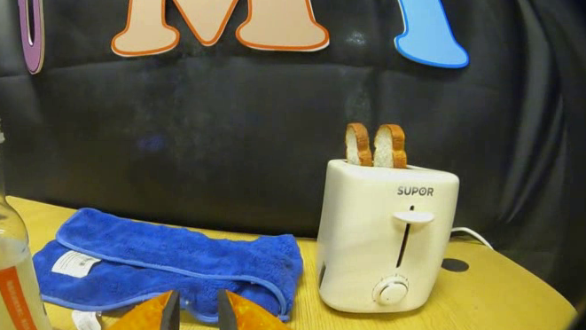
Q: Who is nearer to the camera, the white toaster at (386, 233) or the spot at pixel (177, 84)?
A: the white toaster at (386, 233)
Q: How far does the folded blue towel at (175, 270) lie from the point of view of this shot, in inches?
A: 10.6 inches
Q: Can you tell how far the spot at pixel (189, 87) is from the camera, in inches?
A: 17.3 inches
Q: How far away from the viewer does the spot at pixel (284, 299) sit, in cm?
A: 24.9 centimetres
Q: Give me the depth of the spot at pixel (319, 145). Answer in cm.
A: 47.3 centimetres
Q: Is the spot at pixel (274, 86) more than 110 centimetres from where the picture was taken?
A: no
